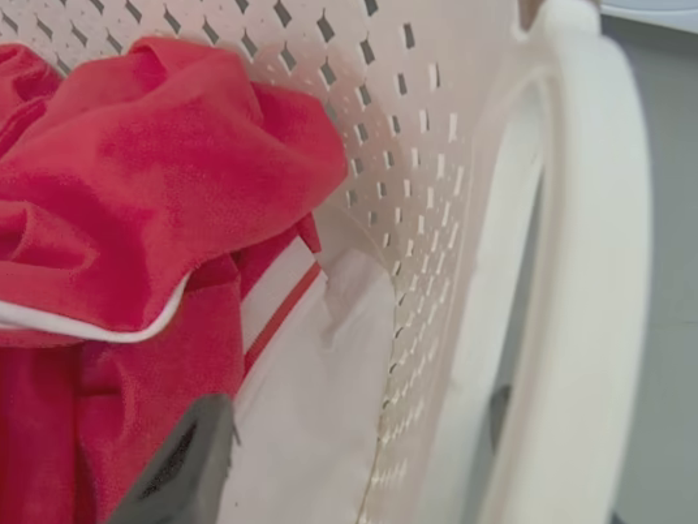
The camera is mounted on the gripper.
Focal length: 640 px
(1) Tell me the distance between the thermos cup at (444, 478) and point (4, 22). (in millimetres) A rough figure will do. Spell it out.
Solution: Not in frame.
